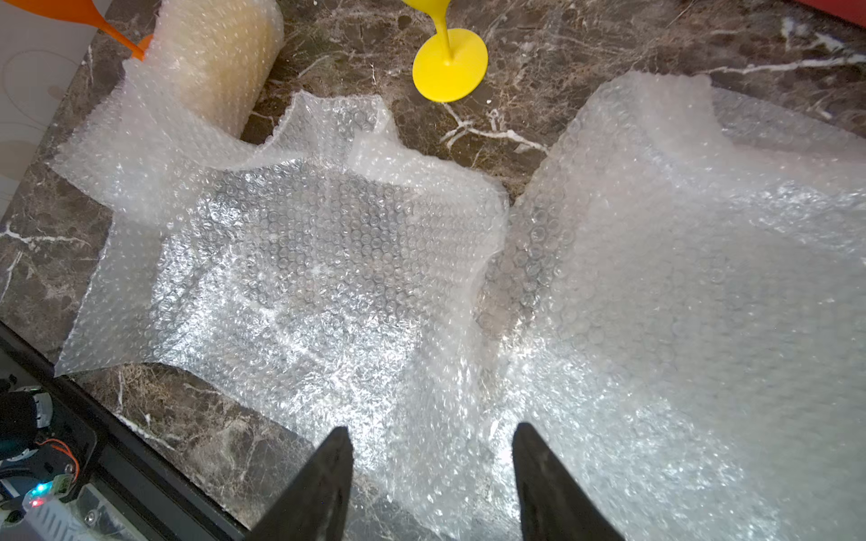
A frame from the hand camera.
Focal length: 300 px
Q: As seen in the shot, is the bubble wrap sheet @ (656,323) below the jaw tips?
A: no
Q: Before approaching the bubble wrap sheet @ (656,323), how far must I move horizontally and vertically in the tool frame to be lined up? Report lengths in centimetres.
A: 16.0 cm right, 4.2 cm down
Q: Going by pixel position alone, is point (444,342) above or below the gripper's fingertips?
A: above
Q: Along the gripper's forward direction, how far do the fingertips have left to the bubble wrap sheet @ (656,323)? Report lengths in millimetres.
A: approx. 117 mm
